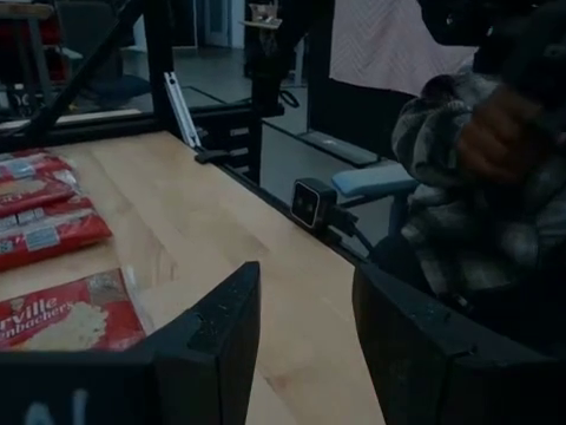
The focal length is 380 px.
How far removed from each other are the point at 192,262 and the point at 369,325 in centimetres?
31.1

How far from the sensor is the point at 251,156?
87.8 centimetres

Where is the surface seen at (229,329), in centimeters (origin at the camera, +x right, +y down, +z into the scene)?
(-0.9, 2.0, 6.6)

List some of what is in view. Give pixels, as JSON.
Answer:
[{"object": "plaid shirt", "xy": [447, 227]}]

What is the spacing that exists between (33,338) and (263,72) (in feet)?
2.17

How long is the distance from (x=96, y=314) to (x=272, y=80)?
63.9 cm

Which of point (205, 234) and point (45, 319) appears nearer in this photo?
point (45, 319)

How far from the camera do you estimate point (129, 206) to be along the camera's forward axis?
0.47 metres

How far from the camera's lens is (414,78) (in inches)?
86.66

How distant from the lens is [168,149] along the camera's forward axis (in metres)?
0.67

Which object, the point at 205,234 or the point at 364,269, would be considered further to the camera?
the point at 205,234

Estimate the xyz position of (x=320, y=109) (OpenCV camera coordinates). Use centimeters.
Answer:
(28.7, -79.9, 297.1)

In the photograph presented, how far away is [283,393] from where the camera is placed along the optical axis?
0.26 metres

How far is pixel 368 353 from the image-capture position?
93mm

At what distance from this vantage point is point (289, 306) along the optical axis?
0.33 meters

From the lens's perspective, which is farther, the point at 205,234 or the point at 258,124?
the point at 258,124

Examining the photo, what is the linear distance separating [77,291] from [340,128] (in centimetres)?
272.0

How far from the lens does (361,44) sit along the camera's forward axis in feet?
8.01
